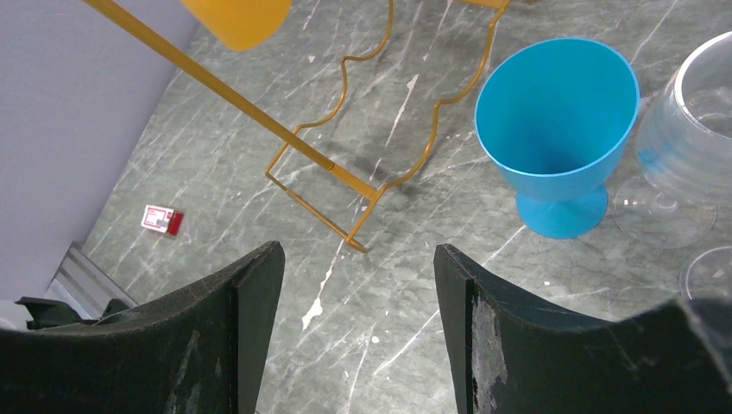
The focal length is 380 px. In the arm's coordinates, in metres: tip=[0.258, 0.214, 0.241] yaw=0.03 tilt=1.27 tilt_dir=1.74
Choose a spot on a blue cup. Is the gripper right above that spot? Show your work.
Blue cup: at (556, 113)
Going straight down, the gripper lands at: (474, 307)
Gap right in the image: about 0.089 m
Gap up in the image: about 0.114 m
Image right, in the arm's axes = (cos(yaw), sin(yaw)) = (cos(0.03), sin(0.03)) = (1.000, 0.030)
Image up, in the arm's axes = (-sin(yaw), cos(yaw)) = (-0.030, 1.000)
Move = gap right * image right + gap up * image up = 0.089 * (1.000, 0.030) + 0.114 * (-0.030, 1.000) = (0.086, 0.117) m
Goal = tip + move = (0.258, 0.214) + (0.086, 0.117) = (0.344, 0.331) m
Distance to move = sqrt(0.086^2 + 0.117^2) = 0.145 m
Lined up (within 0.02 m)? 0.145 >= 0.02, so no
